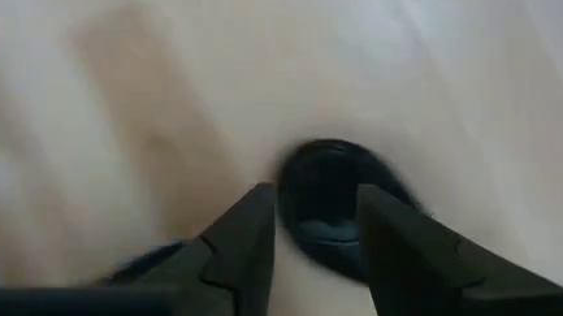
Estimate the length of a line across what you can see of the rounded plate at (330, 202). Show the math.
Physical size ≈ 5.1 cm
Edges: (301, 250), (375, 156)
Size in the image = sqrt((375 - 301)^2 + (250 - 156)^2) = 120 px
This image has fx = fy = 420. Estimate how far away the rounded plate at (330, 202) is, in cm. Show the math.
Distance = focal length * physical size / size in the image = 420 * 5.1 / 120 = 17.9 cm
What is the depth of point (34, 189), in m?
0.20
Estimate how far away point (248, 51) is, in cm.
18.6
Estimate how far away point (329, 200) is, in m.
0.18
